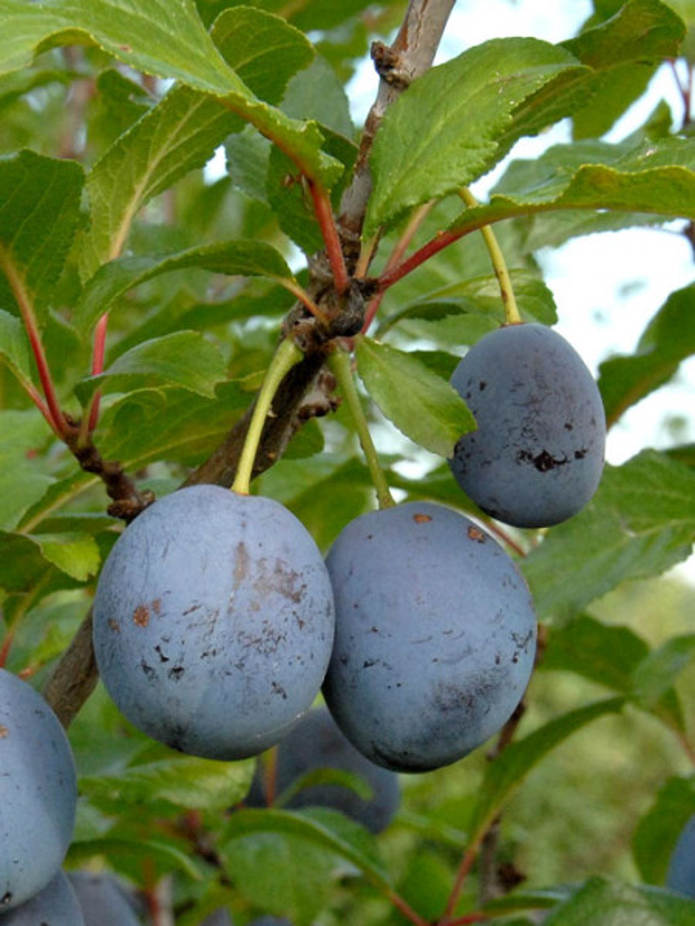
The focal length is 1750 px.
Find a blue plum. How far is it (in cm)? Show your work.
Position in the image: (215, 621)
Endpoints: (212, 757), (215, 488)
Size in the image = sqrt((215 - 212)**2 + (757 - 488)**2) = 269 px
Real size ~ 3.6 cm
Distance = focal length * real size / size in the image = 1750 * 3.6 / 269 = 23.4 cm
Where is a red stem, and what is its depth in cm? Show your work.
Position in the image: (98, 368)
Endpoints: (91, 432), (105, 312)
Size in the image = sqrt((105 - 91)**2 + (432 - 312)**2) = 121 px
Real size ~ 2.0 cm
Distance = focal length * real size / size in the image = 1750 * 2.0 / 121 = 28.9 cm
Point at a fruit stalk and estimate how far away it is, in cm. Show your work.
Position in the image: (360, 425)
Endpoints: (335, 349), (388, 506)
Size in the image = sqrt((388 - 335)**2 + (506 - 349)**2) = 166 px
Real size ~ 2.5 cm
Distance = focal length * real size / size in the image = 1750 * 2.5 / 166 = 26.4 cm
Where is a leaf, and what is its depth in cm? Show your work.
Position in the image: (184, 128)
Endpoints: (82, 273), (283, 23)
Size in the image = sqrt((283 - 82)**2 + (273 - 23)**2) = 321 px
Real size ~ 5.1 cm
Distance = focal length * real size / size in the image = 1750 * 5.1 / 321 = 27.8 cm
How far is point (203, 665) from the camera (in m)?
0.232
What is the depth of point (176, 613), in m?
0.232
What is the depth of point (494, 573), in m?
0.255
